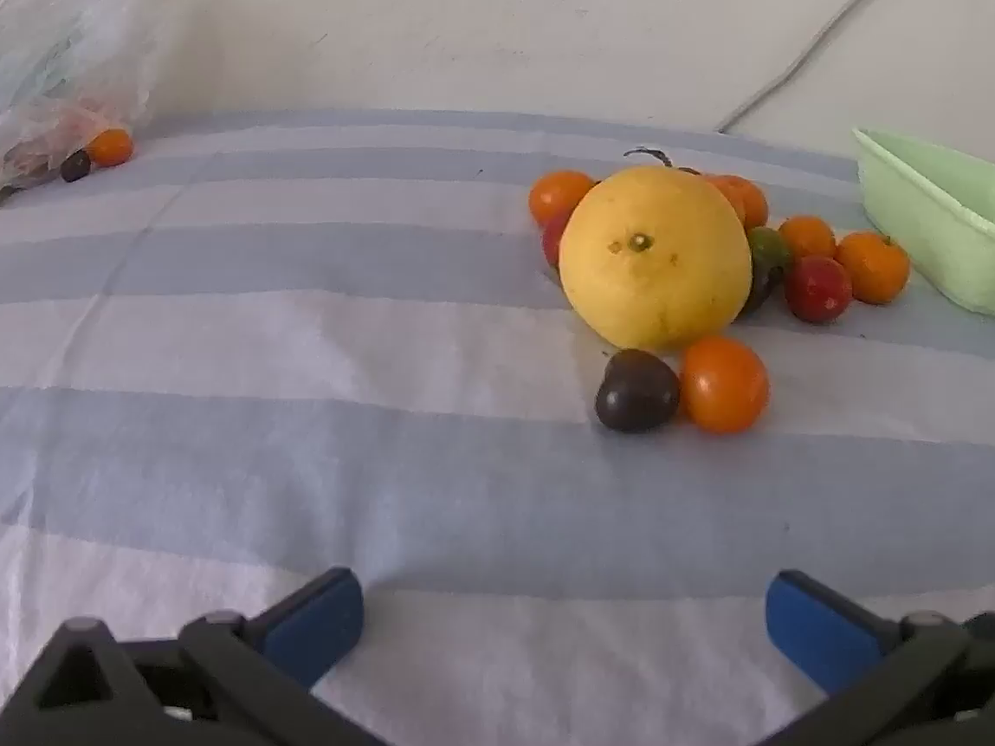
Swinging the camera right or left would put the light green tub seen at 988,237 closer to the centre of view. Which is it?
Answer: right
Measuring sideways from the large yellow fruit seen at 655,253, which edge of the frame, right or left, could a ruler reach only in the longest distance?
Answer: left
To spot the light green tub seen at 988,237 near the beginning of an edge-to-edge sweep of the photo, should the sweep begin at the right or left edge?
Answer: right
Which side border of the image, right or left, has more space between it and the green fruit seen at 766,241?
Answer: left
